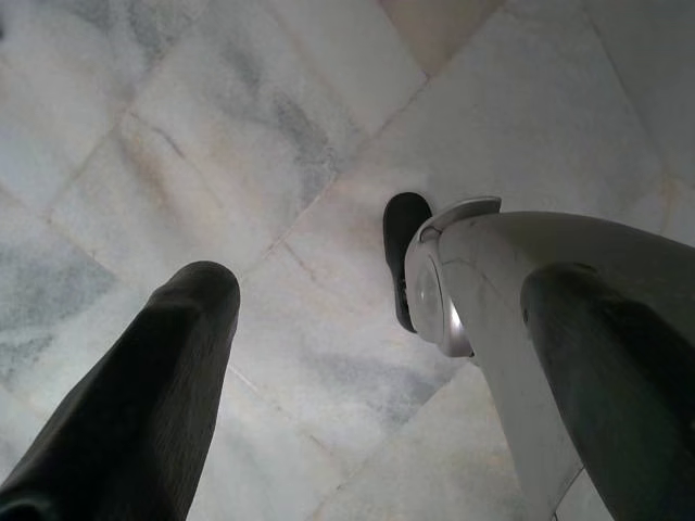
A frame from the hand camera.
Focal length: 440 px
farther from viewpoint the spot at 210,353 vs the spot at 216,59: the spot at 216,59
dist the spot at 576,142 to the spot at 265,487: 64.0 cm
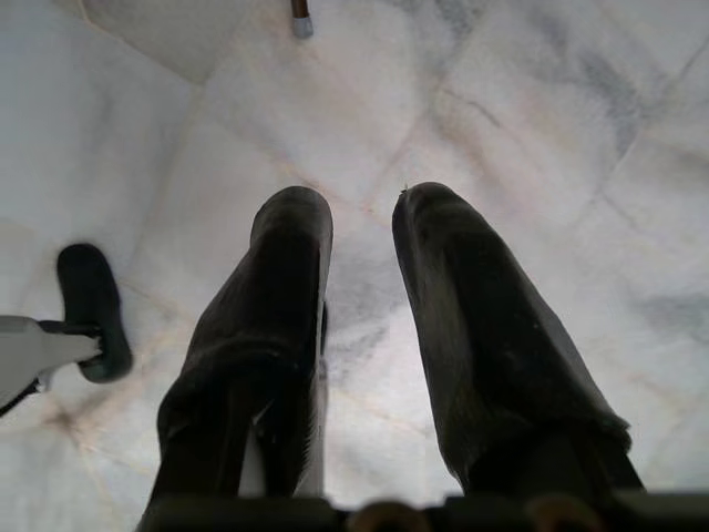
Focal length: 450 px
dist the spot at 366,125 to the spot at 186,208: 26.5 cm
